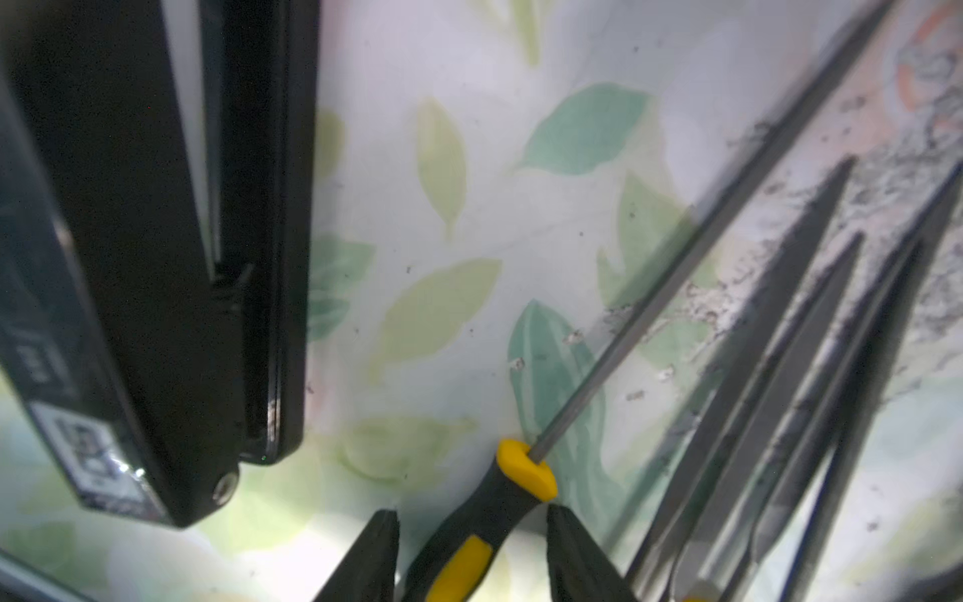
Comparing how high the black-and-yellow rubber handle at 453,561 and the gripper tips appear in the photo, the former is lower.
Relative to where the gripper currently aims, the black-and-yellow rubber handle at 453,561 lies 0.5 cm to the left and 0.3 cm down.
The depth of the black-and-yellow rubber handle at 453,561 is 8.7 cm.
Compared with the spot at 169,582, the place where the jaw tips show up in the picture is higher.
